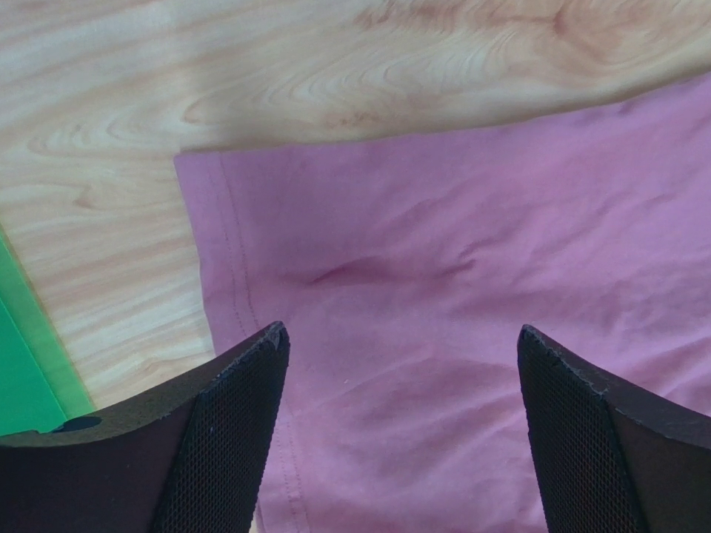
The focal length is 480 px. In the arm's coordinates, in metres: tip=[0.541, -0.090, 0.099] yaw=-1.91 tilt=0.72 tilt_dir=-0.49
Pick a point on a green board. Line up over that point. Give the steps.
Green board: at (3, 387)
Spot straight below the gripper: (381, 283)
Error right in the picture: about -0.169 m
Error up in the picture: about -0.044 m
Picture right, in the arm's axes = (cos(yaw), sin(yaw)) = (cos(-1.91), sin(-1.91)) = (-0.333, -0.943)
Picture up, in the arm's axes = (-sin(yaw), cos(yaw)) = (0.943, -0.333)
Move = error right * picture right + error up * picture up = -0.169 * (-0.333, -0.943) + (-0.044) * (0.943, -0.333) = (0.015, 0.174) m
Target = tip + move = (0.541, -0.090) + (0.015, 0.174) = (0.556, 0.084) m
Length of the move = sqrt(0.015^2 + 0.174^2) = 0.175 m
Already lined up (within 0.02 m)? 0.175 >= 0.02, so no
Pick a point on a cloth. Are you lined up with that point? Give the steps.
Cloth: at (645, 224)
Spot straight below the gripper: (381, 283)
Error right in the picture: about 0.131 m
Error up in the picture: about 0.027 m
Picture right, in the arm's axes = (cos(yaw), sin(yaw)) = (cos(-1.91), sin(-1.91)) = (-0.333, -0.943)
Picture up, in the arm's axes = (-sin(yaw), cos(yaw)) = (0.943, -0.333)
Move = error right * picture right + error up * picture up = 0.131 * (-0.333, -0.943) + 0.027 * (0.943, -0.333) = (-0.018, -0.133) m
Target = tip + move = (0.541, -0.090) + (-0.018, -0.133) = (0.523, -0.223) m
Length of the move = sqrt((-0.018)^2 + (-0.133)^2) = 0.134 m
Lined up (within 0.02 m)? 0.134 >= 0.02, so no
